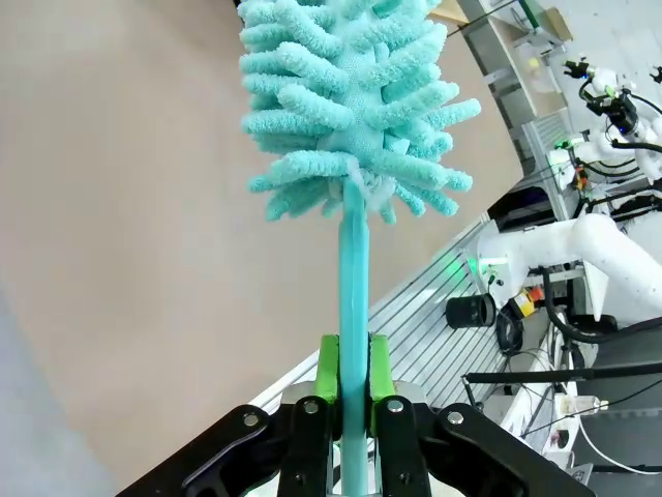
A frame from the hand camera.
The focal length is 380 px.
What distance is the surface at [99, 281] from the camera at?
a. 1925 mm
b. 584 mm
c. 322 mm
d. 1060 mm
c. 322 mm
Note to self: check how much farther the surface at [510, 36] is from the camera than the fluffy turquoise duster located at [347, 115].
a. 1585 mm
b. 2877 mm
a. 1585 mm
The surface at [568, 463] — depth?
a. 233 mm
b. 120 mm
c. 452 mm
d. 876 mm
d. 876 mm
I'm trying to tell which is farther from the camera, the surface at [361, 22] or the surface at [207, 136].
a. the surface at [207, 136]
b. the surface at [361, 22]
a. the surface at [207, 136]
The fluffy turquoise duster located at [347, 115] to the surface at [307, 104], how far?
12 mm
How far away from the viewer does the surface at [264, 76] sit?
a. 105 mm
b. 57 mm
a. 105 mm
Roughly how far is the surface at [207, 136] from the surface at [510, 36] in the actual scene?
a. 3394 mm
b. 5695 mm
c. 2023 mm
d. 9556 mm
c. 2023 mm
